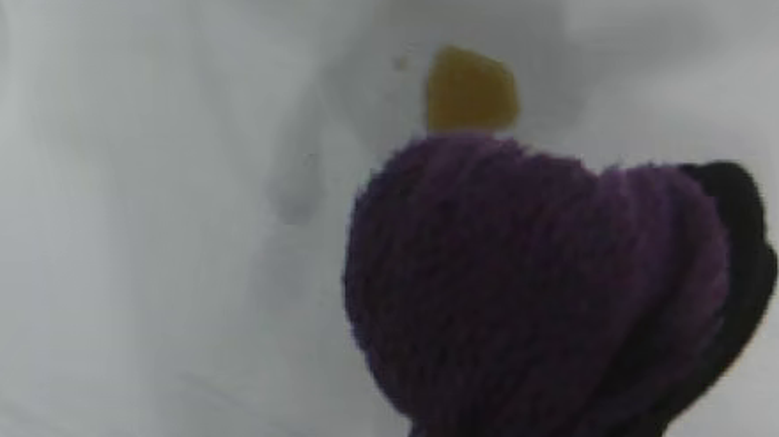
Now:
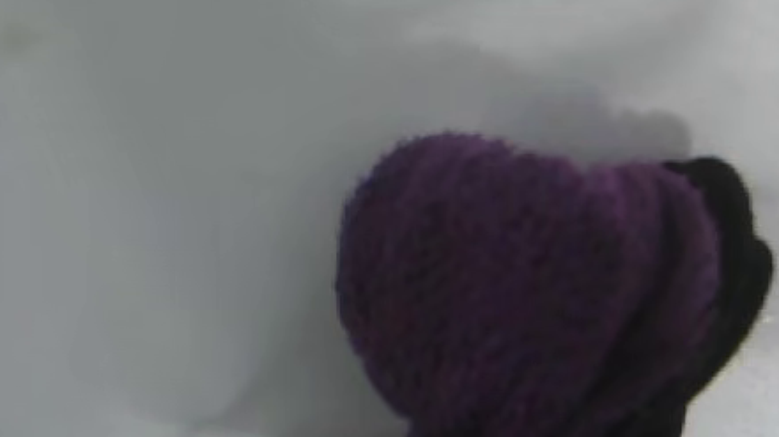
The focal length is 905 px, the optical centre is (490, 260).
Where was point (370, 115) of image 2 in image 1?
[645, 133]
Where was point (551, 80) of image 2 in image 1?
[771, 118]
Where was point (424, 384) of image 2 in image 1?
moved
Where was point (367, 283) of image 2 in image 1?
moved
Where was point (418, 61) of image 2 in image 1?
[683, 99]
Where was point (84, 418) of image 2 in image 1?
hidden
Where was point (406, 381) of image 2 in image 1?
moved
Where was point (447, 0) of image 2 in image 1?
[707, 63]
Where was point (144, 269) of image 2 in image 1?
hidden
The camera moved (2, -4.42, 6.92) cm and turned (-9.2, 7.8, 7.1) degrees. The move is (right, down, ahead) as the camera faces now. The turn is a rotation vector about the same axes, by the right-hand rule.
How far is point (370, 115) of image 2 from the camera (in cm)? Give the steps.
In image 1: (645, 133)
Lens distortion: small
Without the rotation = (645, 133) rotated by (9.2, -7.8, -7.1) degrees = (497, -28)
Disparity in y = -28 - 115 = -143 px
Pixels from centre = -28 - 260 = -288 px
Depth = (focal length * move down - pixels from centre * move ahead) / disparity = (905 * (-4.42) - (-288) * 6.92) / (-143) = (-4000.1 - (-1992.96)) / (-143) = -2007.14 / (-143) = 14.0 cm
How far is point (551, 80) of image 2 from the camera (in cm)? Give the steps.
In image 1: (771, 118)
Lens distortion: small
Without the rotation = (771, 118) rotated by (9.2, -7.8, -7.1) degrees = (621, -56)
Disparity in y = -56 - 80 = -136 px
Pixels from centre = -56 - 260 = -316 px
Depth = (focal length * move down - pixels from centre * move ahead) / disparity = (905 * (-4.42) - (-316) * 6.92) / (-136) = (-4000.1 - (-2186.72)) / (-136) = -1813.38 / (-136) = 13.3 cm
